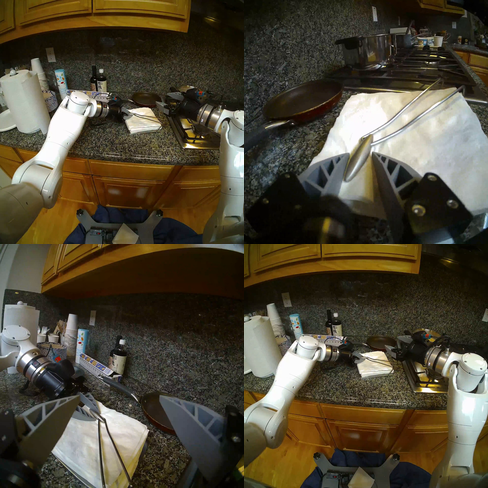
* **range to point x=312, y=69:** 0.455 m.
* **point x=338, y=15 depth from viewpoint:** 0.501 m.
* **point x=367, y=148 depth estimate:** 0.118 m.
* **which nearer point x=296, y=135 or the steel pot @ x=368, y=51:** Point x=296, y=135.
